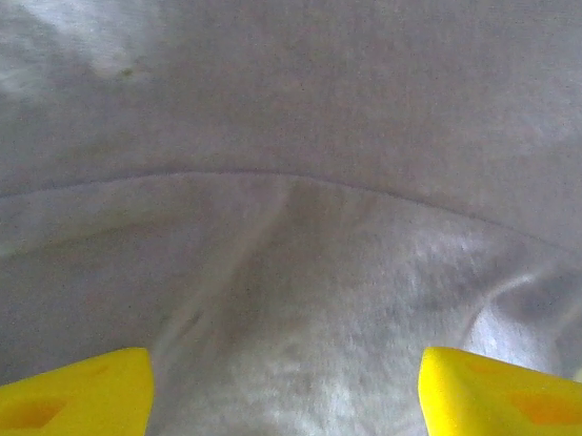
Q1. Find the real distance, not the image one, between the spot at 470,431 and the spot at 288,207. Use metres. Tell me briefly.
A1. Straight line: 0.058 m.

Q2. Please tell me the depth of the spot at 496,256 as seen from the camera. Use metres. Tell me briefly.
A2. That's 0.118 m.

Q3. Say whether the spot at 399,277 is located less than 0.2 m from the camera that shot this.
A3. Yep.

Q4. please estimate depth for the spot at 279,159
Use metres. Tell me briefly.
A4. Depth: 0.096 m.

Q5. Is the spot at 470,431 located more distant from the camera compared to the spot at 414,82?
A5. Nope.

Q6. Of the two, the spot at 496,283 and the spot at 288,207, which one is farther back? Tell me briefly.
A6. That's the spot at 496,283.

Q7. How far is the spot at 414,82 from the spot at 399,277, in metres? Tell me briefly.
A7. approx 0.051 m

